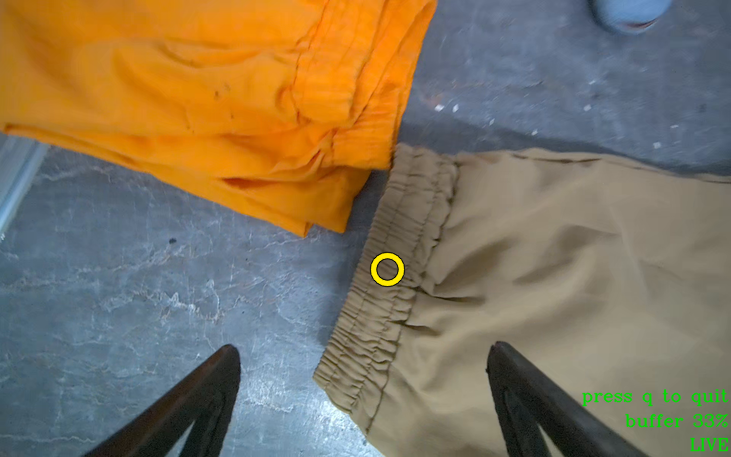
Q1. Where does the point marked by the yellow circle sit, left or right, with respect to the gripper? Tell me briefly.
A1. Should be right.

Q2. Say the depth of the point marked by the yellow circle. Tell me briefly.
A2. 16.5 cm or so.

